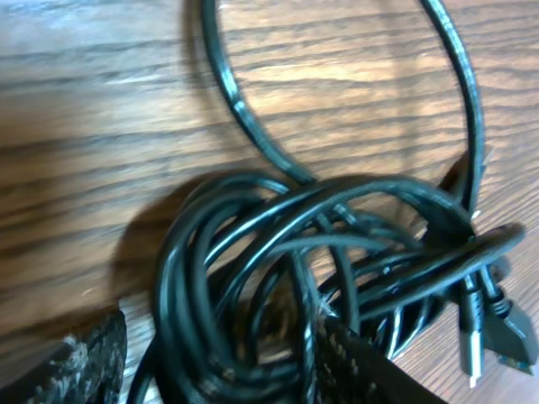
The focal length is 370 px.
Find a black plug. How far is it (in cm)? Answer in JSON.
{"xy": [510, 334], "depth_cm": 12.4}
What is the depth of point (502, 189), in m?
0.201
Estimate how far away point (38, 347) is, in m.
0.087
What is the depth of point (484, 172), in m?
0.186
